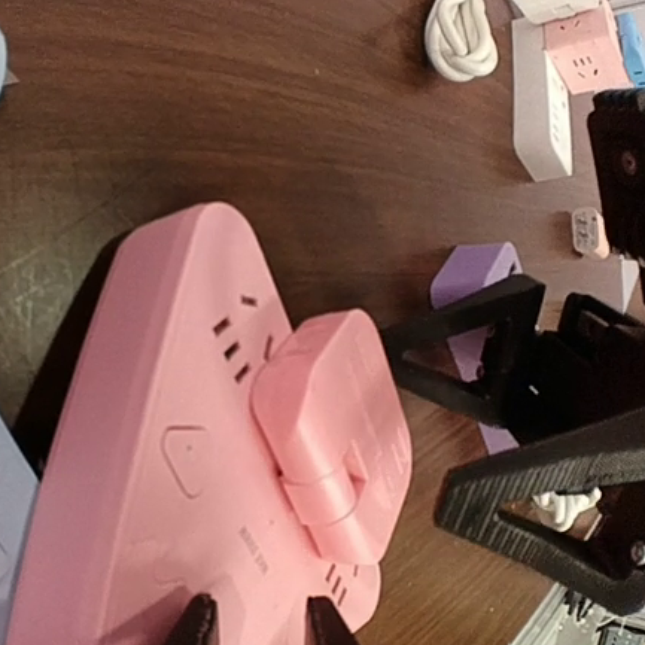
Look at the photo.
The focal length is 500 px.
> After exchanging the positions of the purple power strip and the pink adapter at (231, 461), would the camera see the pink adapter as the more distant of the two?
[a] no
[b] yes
b
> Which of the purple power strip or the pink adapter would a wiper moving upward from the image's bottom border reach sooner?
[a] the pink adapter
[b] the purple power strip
a
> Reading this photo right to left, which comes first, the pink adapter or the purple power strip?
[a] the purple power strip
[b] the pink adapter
a
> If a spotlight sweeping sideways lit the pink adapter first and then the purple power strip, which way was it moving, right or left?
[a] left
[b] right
b
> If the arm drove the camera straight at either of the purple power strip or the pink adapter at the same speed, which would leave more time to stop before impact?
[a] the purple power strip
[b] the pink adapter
a
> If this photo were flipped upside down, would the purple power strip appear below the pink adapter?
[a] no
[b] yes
b
